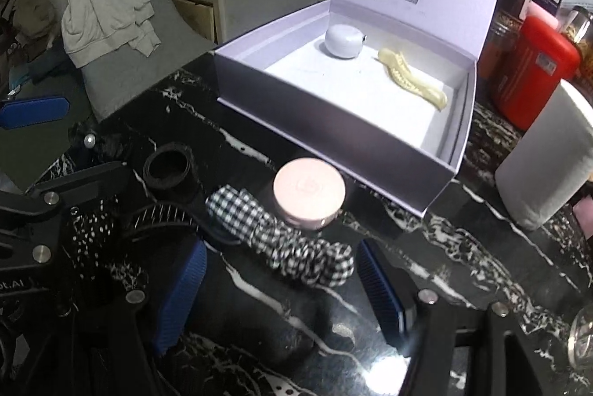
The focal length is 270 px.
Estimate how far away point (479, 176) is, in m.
0.22
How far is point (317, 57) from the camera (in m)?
0.32
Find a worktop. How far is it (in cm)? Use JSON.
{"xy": [481, 254], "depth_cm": 17.2}
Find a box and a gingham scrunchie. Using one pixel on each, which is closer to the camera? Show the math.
Box: at (340, 139), depth ≈ 20.0 cm
Gingham scrunchie: at (283, 245), depth ≈ 14.7 cm
Compare the depths: 14.7 < 20.0
Closer to the camera: gingham scrunchie
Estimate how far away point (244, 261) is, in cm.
17.4
